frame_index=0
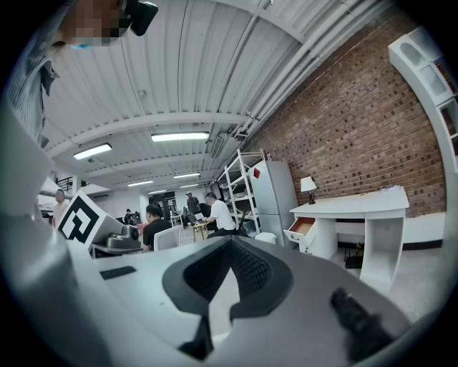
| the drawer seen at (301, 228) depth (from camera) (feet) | 3.8 |
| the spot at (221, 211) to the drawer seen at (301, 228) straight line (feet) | 4.3 |
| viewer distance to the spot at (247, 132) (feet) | 8.2 |
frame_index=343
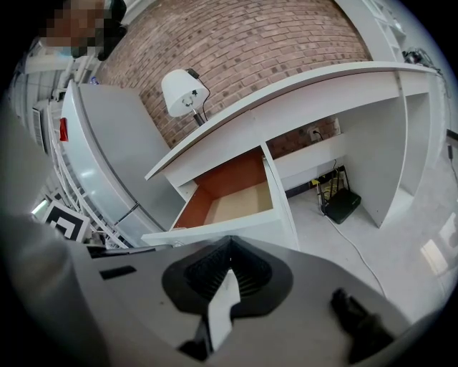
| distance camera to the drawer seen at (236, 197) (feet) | 1.3 |
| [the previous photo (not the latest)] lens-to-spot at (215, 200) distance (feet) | 6.9 |
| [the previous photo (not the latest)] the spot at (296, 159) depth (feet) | 5.6 |
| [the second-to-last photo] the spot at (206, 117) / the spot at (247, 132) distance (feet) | 3.4 |
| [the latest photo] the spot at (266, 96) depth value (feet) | 0.5 |
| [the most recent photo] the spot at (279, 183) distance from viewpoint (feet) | 0.7 |
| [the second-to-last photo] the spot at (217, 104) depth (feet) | 6.3 |
